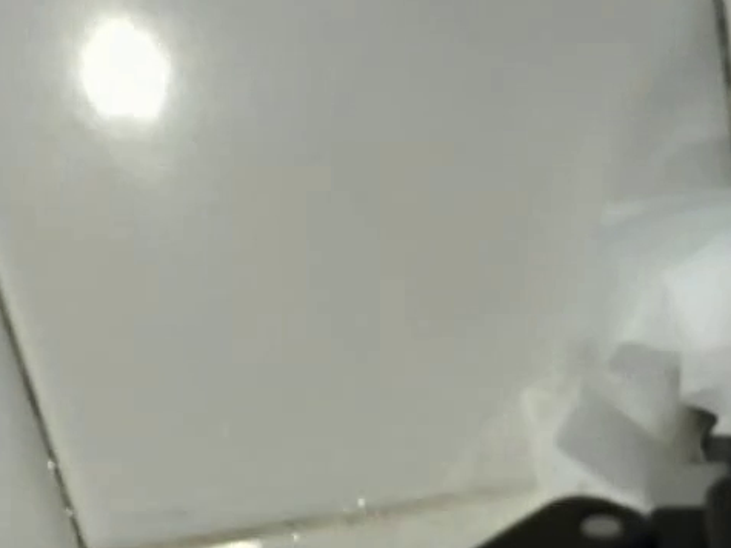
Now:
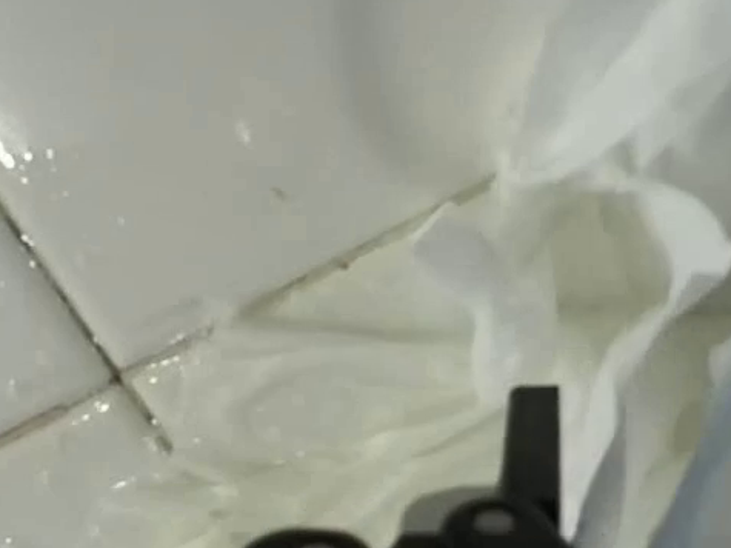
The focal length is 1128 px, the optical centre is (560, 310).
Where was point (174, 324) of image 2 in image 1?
[159, 525]
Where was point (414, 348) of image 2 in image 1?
out of view
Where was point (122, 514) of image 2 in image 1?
out of view
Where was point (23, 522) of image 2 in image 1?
out of view
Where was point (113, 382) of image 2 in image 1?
out of view
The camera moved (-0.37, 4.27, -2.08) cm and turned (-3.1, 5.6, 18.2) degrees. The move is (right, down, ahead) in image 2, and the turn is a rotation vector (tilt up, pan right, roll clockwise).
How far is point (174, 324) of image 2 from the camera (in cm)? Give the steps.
Match in image 1: (159, 525)
Lens distortion: small
With the camera's turn undone = (159, 525) rotated by (3.1, -5.6, -18.2) degrees = (119, 605)
Disparity in y = 605 - 324 = 281 px
Pixels from centre = 605 - 310 = 295 px
Depth = (focal length · move down - pixels from centre · move ahead) / disparity = (1128 · 4.27 - 295 · (-2.08)) / 281 = (4816.56 - (-613.6)) / 281 = 5430.16 / 281 = 19.3 cm
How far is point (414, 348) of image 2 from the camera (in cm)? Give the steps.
Match in image 1: out of view, so can't triangulate
Depth by eye ≈ 20.6 cm
